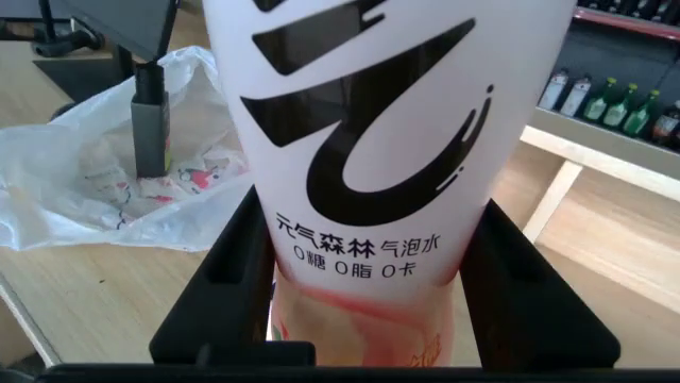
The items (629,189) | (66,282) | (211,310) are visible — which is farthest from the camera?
(629,189)

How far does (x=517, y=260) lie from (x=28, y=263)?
15.52 inches

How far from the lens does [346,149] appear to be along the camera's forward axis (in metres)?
0.06

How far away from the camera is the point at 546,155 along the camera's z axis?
45.0 centimetres

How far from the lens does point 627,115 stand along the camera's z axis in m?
1.54

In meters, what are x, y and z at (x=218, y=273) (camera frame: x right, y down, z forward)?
(-0.028, 0.019, 0.082)

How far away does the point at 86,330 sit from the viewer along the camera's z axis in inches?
10.60

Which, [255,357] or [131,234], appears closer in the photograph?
[255,357]

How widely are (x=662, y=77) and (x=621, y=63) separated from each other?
16.9 centimetres

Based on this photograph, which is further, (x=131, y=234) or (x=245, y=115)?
(x=131, y=234)

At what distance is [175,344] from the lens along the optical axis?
6.5 centimetres

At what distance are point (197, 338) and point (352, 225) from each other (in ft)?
0.12

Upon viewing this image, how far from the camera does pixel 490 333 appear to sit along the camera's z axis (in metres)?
0.08

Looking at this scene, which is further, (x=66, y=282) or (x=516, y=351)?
(x=66, y=282)

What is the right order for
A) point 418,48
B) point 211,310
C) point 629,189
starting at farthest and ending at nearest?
point 629,189 → point 211,310 → point 418,48

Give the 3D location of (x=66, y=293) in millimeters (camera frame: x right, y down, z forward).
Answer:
(-229, 85, 292)

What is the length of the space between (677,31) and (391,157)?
1829 mm

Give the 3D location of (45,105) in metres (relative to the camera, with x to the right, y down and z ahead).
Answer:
(-0.477, -0.142, 0.562)

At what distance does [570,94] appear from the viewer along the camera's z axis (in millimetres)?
1665

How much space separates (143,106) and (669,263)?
2.144ft

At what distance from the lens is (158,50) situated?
0.50m

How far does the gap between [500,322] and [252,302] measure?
56 millimetres

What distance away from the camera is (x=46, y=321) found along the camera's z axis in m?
0.27
